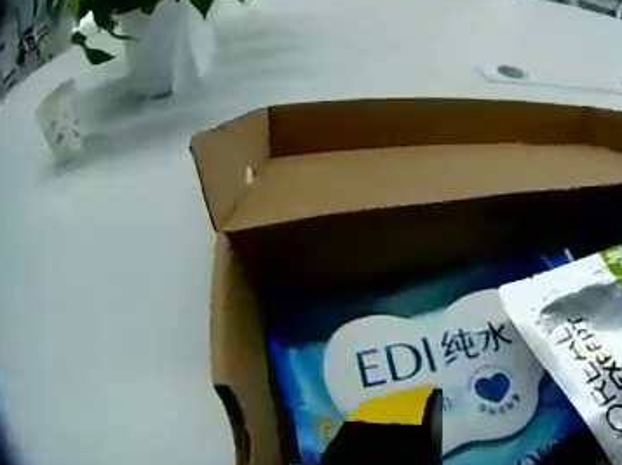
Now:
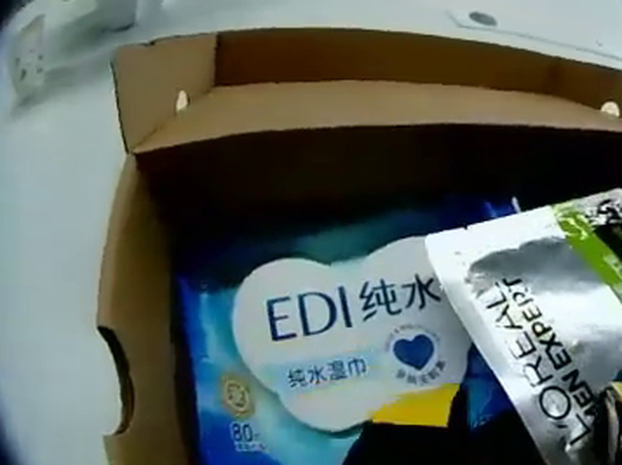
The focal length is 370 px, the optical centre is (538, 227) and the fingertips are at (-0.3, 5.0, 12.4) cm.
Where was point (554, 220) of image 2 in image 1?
[605, 265]
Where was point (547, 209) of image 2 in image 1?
[597, 256]
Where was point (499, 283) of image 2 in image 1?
[564, 322]
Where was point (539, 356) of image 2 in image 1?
[603, 380]
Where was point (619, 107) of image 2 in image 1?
out of view
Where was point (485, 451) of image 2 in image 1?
out of view
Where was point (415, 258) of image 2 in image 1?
[489, 308]
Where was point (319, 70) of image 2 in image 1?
[368, 138]
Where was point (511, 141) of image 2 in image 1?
[558, 201]
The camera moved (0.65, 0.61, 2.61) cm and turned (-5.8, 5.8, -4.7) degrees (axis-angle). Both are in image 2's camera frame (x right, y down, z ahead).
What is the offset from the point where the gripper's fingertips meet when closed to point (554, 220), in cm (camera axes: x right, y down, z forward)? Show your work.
Match in image 1: (605, 265)
Lens distortion: too large to triangulate
Depth by eye ≈ 17.0 cm
Right of the camera = (x - centre x) · depth / focal length = (554 - 538) · 17.0 / 370 = 0.7 cm
Down from the camera = (y - centre y) · depth / focal length = (220 - 227) · 17.0 / 370 = -0.3 cm
From the fingertips = (right, down, depth) - fingertips = (0.7, -0.3, 17.0) - (-0.3, 5.0, 12.4) = (1.0, -5.3, 4.6) cm
Would the fingertips close on that exact spot? no
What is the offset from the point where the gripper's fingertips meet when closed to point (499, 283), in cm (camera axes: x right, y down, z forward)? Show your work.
Match in image 1: (564, 322)
Lens distortion: small
With the camera's turn undone = (564, 322) rotated by (5.8, -5.8, 4.7) degrees = (520, 283)
Disparity in x = 520 - 499 = 21 px
Pixels from centre = 520 - 538 = -18 px
Depth = (focal length · move right - pixels from centre · move ahead) / disparity = (370 · 0.65 - (-18) · 2.61) / 21 = (240.5 - (-46.98)) / 21 = 287.48 / 21 = 13.7 cm
Right of the camera = (x - centre x) · depth / focal length = (499 - 538) · 13.7 / 370 = -1.4 cm
Down from the camera = (y - centre y) · depth / focal length = (283 - 227) · 13.7 / 370 = 2.1 cm
From the fingertips = (right, down, depth) - fingertips = (-1.4, 2.1, 13.7) - (-0.3, 5.0, 12.4) = (-1.1, -2.9, 1.3) cm
Would the fingertips close on that exact spot? no
